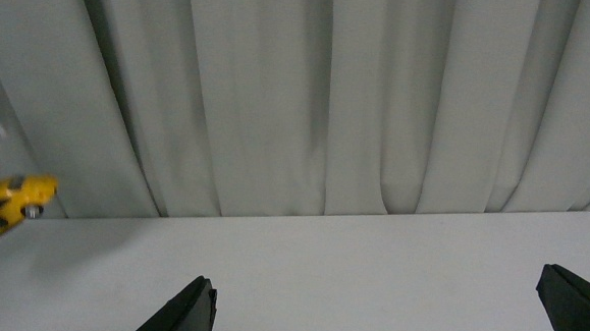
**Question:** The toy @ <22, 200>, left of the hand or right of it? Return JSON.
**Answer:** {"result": "left"}

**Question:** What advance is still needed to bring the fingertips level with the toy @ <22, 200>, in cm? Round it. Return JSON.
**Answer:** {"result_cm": 24}

